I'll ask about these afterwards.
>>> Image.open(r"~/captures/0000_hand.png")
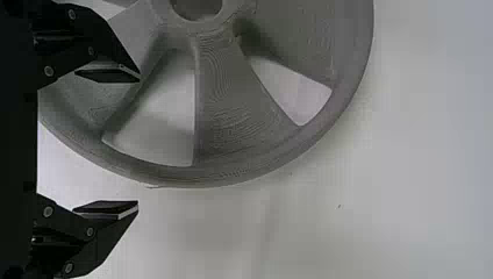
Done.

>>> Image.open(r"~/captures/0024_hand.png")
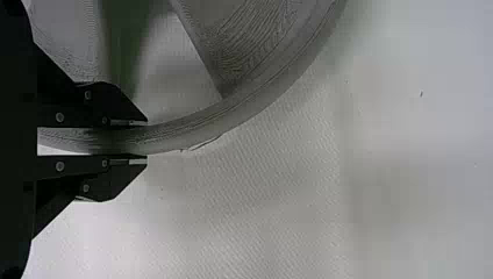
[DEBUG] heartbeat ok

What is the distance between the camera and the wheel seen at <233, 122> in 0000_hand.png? 206 mm.
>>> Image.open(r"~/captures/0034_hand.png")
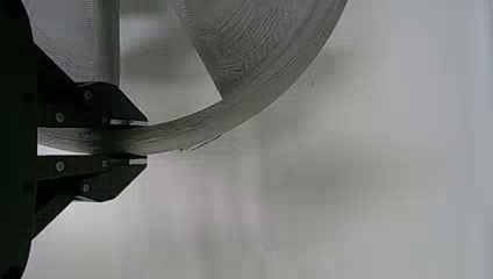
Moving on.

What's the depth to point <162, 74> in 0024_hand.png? 180 mm.
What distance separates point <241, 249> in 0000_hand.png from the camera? 221 mm.
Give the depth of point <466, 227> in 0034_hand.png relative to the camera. 303 mm.
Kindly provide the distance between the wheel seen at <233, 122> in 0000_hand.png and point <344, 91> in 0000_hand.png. 92 mm.
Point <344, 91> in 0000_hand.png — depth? 196 mm.
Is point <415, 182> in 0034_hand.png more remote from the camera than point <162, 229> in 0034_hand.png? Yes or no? Yes.
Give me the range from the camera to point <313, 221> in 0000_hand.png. 228 mm.
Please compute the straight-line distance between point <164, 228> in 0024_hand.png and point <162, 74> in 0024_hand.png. 111 mm.
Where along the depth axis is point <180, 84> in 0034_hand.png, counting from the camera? 244 mm.
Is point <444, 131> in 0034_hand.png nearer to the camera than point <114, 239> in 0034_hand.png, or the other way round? Point <114, 239> in 0034_hand.png.
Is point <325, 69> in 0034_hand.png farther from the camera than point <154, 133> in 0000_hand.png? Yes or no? Yes.
